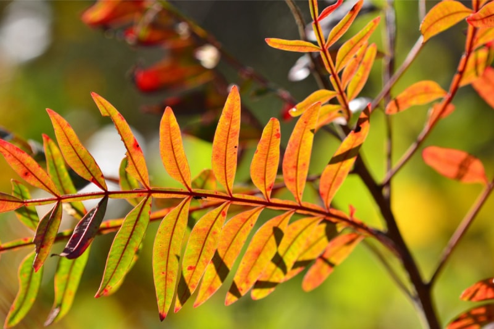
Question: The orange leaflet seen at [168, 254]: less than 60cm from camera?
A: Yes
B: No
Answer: A

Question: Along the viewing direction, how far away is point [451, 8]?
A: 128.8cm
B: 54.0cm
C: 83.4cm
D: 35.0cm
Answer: D

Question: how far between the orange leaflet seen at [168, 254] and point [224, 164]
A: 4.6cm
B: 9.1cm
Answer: A

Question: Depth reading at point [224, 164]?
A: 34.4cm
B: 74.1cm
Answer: A

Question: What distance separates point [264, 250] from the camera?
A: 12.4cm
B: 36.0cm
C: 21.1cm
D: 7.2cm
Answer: B

